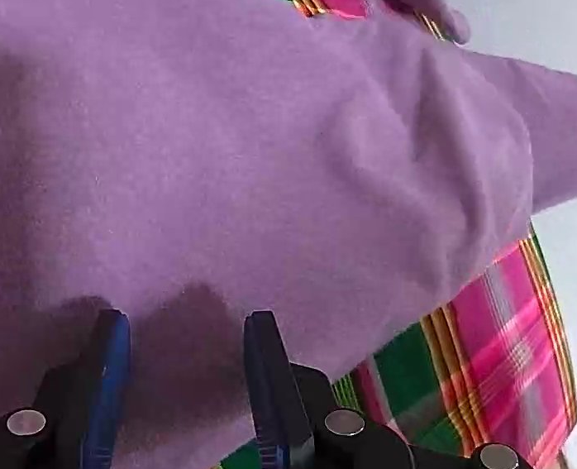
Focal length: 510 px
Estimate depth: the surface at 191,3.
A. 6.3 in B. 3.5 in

A. 6.3 in

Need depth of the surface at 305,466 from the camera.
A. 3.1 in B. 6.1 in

A. 3.1 in

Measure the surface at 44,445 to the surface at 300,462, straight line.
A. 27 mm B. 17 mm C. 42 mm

C. 42 mm

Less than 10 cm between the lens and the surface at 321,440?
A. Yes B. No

A. Yes

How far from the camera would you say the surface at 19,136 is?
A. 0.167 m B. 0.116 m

B. 0.116 m

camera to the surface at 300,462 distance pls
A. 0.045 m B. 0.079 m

B. 0.079 m

